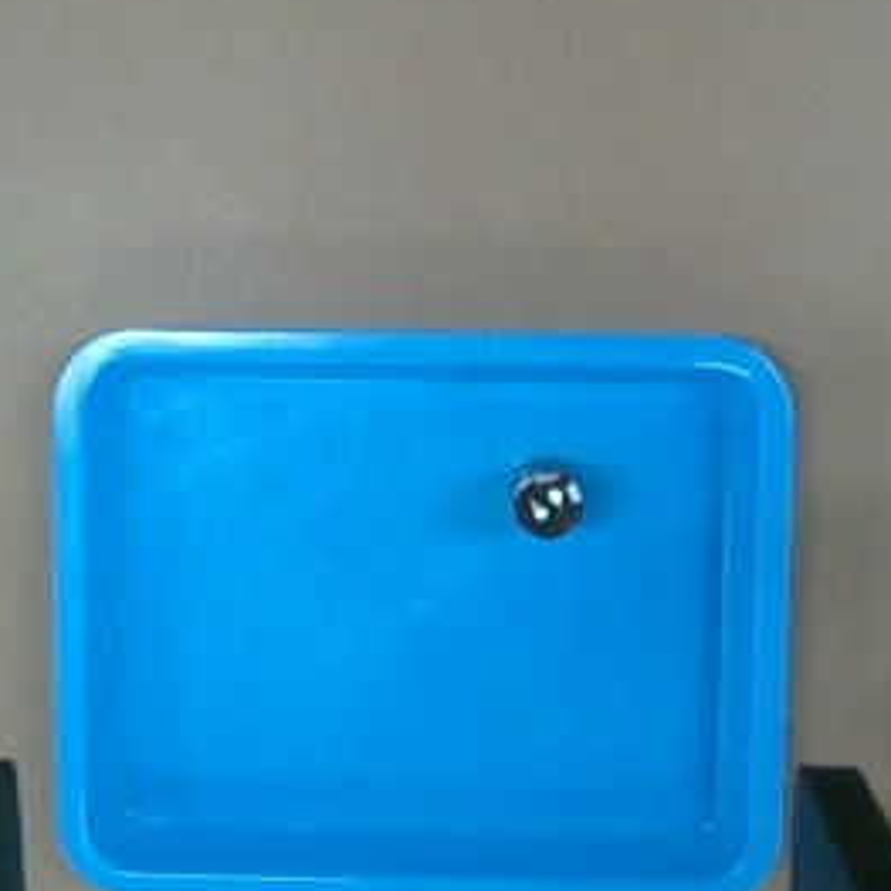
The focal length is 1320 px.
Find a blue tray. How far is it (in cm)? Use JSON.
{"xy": [347, 692], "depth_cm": 62.6}
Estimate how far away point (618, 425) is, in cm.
62.1
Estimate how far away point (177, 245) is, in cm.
62.2
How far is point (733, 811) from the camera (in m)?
0.610
